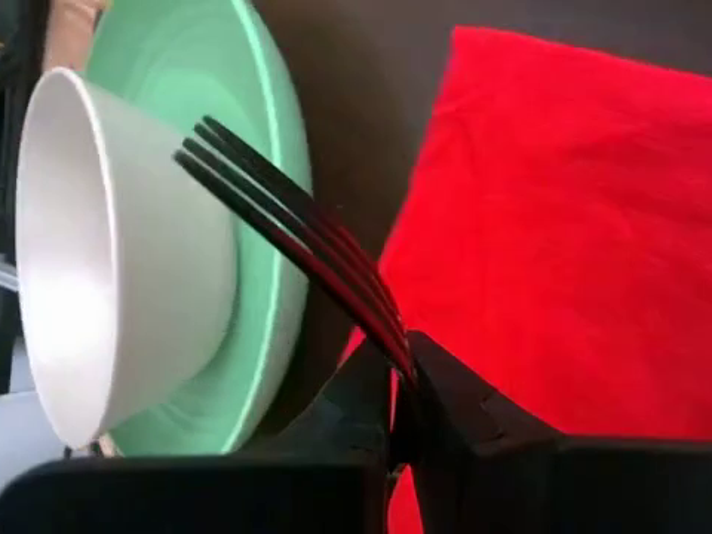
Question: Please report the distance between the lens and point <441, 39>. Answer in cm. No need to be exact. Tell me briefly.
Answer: Relative to the camera, point <441, 39> sits at a depth of 15 cm.

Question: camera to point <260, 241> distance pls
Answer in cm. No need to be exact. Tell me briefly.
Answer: The z-distance from the camera to point <260, 241> is 21 cm.

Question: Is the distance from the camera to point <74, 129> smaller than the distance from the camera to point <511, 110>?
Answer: no

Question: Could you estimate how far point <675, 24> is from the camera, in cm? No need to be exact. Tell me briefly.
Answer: The z-distance from the camera to point <675, 24> is 11 cm.

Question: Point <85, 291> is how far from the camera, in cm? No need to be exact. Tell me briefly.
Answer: Relative to the camera, point <85, 291> sits at a depth of 29 cm.

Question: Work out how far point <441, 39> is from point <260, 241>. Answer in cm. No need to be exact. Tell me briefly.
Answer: The distance from point <441, 39> to point <260, 241> is 11 cm.

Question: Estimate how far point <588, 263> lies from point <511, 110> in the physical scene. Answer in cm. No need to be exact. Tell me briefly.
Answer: Point <511, 110> and point <588, 263> are 4 cm apart.

